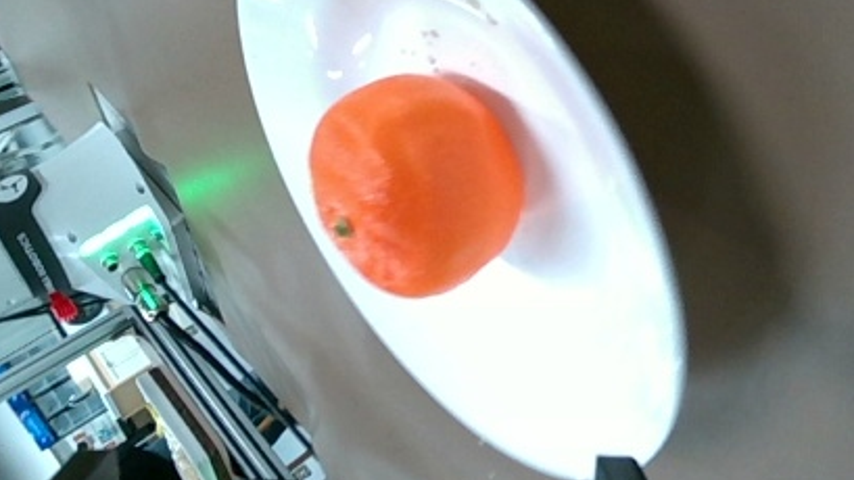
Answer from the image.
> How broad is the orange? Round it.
~7 centimetres
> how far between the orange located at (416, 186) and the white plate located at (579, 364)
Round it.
~8 centimetres
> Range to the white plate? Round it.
~26 centimetres
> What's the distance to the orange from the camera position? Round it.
~24 centimetres
